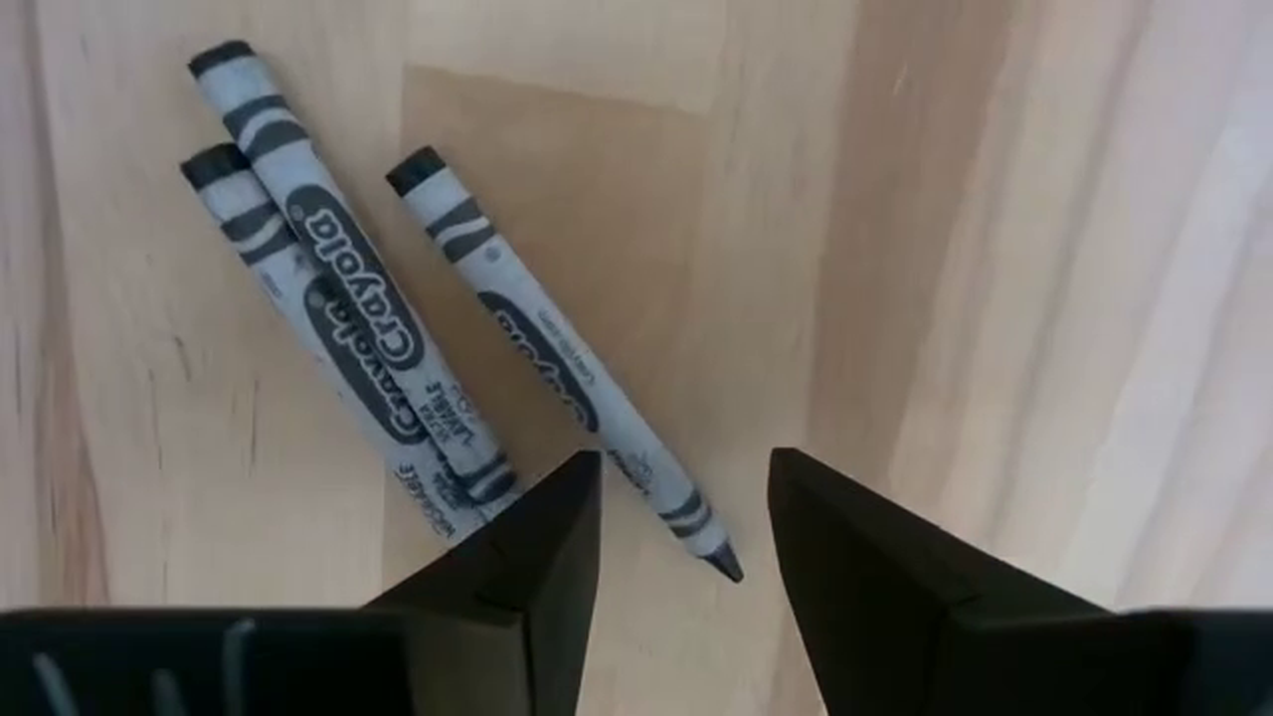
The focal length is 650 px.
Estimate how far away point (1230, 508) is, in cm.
14.0
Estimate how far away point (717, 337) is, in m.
0.111
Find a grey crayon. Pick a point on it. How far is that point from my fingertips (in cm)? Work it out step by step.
Where the fingertips would meet: at (695, 473), depth ≈ 10.9 cm
Grey crayon: at (444, 207), depth ≈ 9.3 cm
Forward = object depth − fingertip depth = 9.3 − 10.9 = -1.6 cm
Right of the fingertips ≈ -3.8 cm
Down from the fingertips ≈ -4.1 cm
Straight-line distance = √(forward² + right² + down²) = √((-1.6)² + (-3.8)² + (-4.1)²) = 5.8 cm
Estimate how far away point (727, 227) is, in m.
0.106
